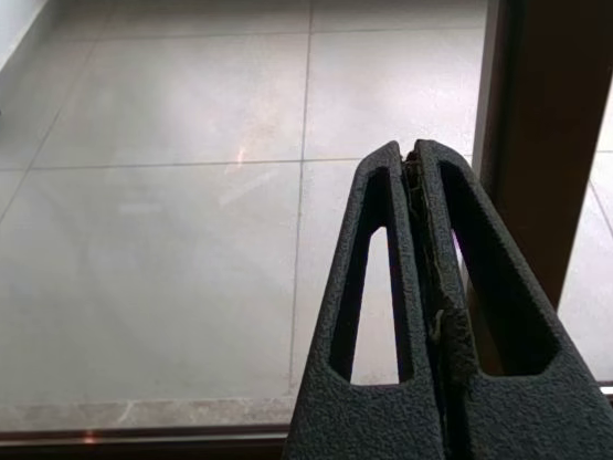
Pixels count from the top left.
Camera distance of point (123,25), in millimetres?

Around 1850 millimetres.

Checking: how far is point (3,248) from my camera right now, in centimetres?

It's 139.0 centimetres away.

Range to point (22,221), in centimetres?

The camera is 143.6 centimetres from point (22,221).

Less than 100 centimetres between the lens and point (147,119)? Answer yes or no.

No.

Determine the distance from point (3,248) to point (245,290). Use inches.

The distance is about 19.2 inches.

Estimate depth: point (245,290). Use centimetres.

127.0 centimetres.

